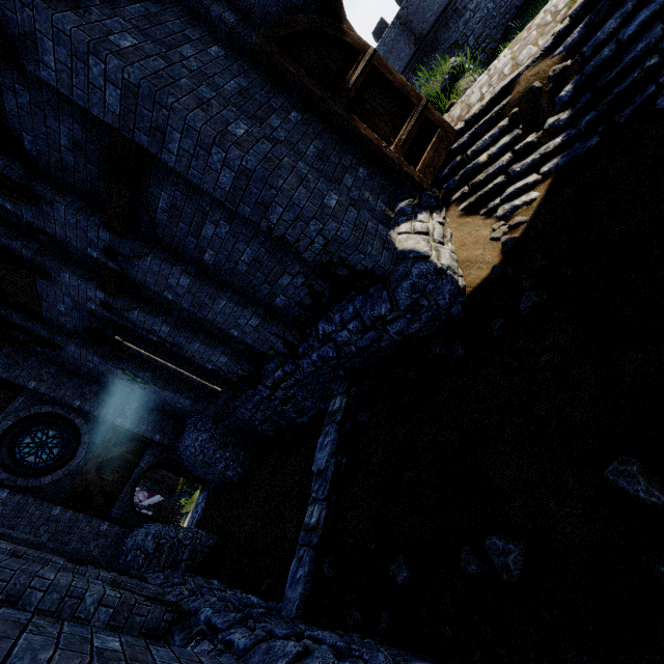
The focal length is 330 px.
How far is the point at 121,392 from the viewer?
1279cm

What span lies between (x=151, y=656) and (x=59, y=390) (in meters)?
12.9

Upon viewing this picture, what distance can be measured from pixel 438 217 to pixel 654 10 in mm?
3311

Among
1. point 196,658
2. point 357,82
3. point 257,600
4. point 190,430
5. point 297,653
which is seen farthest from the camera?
point 190,430

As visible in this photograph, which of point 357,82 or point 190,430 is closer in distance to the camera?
point 357,82

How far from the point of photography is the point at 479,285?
4.82m

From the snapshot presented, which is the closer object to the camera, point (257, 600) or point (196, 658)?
point (196, 658)

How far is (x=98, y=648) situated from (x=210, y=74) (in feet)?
21.3

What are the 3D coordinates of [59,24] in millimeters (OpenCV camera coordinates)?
(-2871, -3243, 3500)

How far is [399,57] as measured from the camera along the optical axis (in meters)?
25.5

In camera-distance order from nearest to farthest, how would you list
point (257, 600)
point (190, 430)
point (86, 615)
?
point (86, 615), point (257, 600), point (190, 430)

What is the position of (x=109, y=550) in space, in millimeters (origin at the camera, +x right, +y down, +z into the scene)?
(-7190, 7056, 10727)

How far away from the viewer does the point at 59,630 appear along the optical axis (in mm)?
2035

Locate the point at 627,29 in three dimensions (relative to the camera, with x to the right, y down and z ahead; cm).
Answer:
(375, -384, 421)

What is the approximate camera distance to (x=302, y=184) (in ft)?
14.9

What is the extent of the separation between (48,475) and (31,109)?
36.4ft

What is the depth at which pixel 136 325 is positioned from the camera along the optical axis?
26.1 ft

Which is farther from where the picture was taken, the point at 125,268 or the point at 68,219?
the point at 125,268

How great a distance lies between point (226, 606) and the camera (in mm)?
4234

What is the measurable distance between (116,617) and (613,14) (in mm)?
9764

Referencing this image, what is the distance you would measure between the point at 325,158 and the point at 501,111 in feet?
10.2

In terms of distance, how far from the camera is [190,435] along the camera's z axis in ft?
37.4

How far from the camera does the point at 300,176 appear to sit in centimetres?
460
